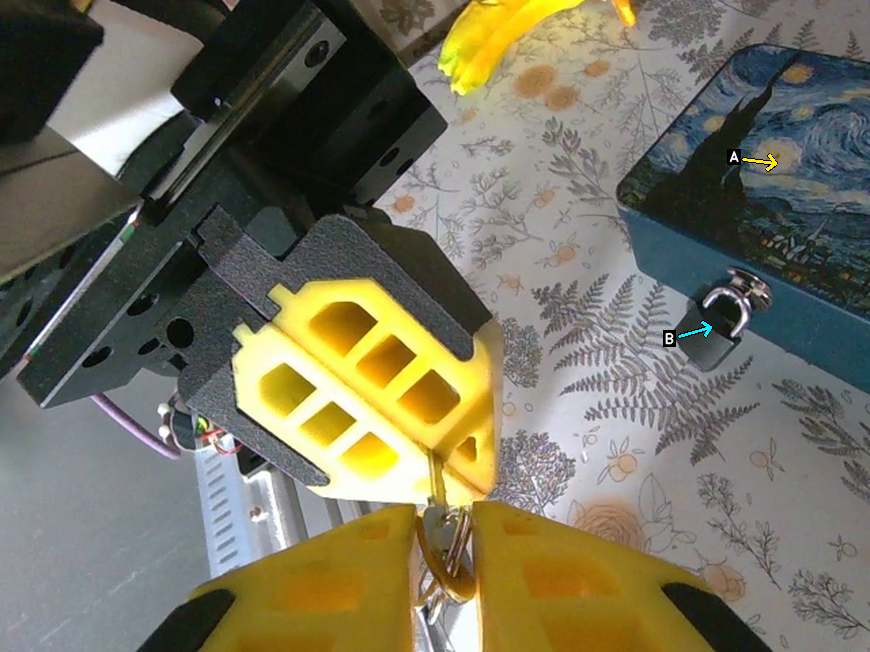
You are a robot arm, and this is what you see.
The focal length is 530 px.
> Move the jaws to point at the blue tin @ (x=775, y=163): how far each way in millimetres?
right by 171 millimetres; up by 34 millimetres
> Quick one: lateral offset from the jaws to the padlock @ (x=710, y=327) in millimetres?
right by 149 millimetres
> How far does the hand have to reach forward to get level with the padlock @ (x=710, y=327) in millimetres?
191 millimetres
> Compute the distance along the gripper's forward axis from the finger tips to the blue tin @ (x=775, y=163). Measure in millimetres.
205 millimetres
